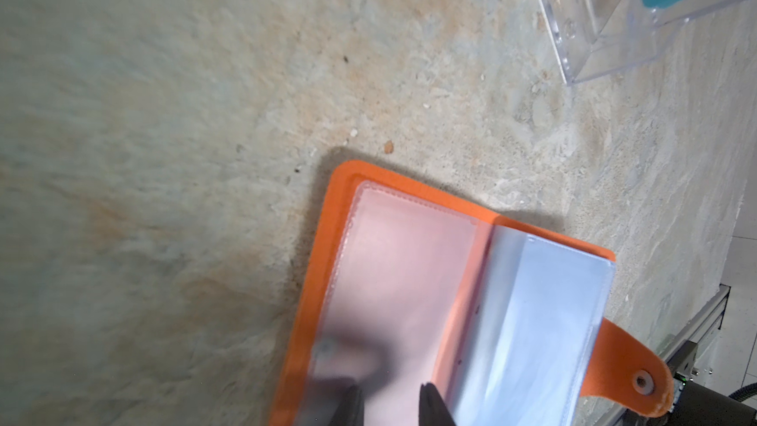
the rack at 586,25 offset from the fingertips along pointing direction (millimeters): 99
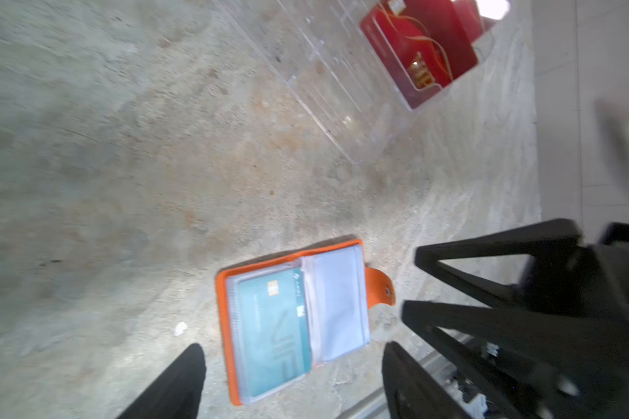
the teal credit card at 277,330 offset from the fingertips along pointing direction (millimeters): 74
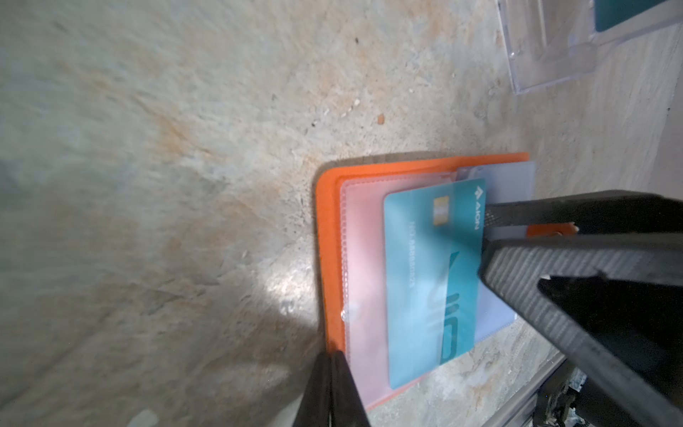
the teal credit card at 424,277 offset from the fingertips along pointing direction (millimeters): 22
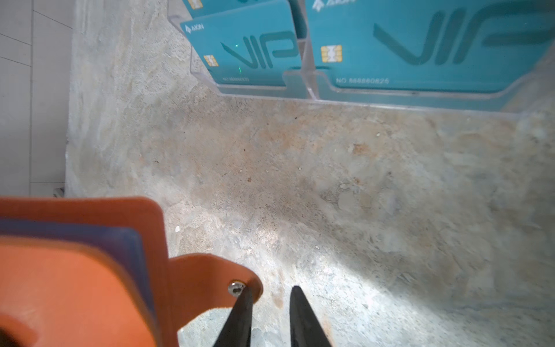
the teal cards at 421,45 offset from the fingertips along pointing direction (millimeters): 37
